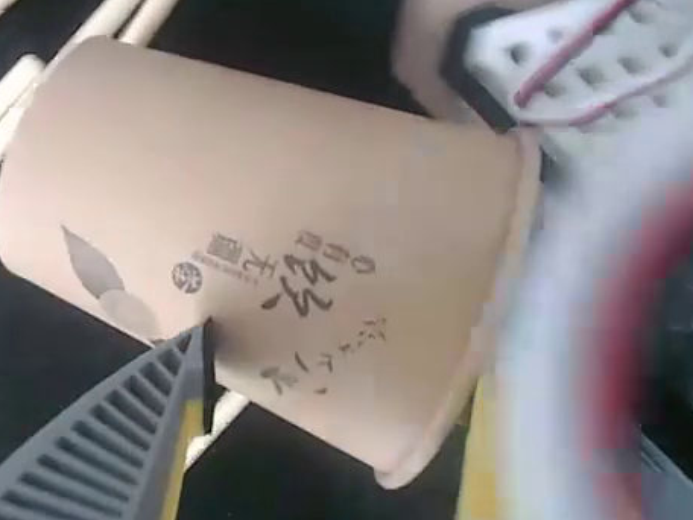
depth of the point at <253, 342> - 12.5 cm
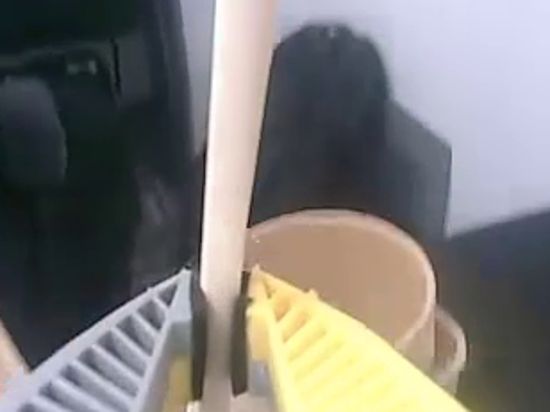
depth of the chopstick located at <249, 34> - 10.4 cm
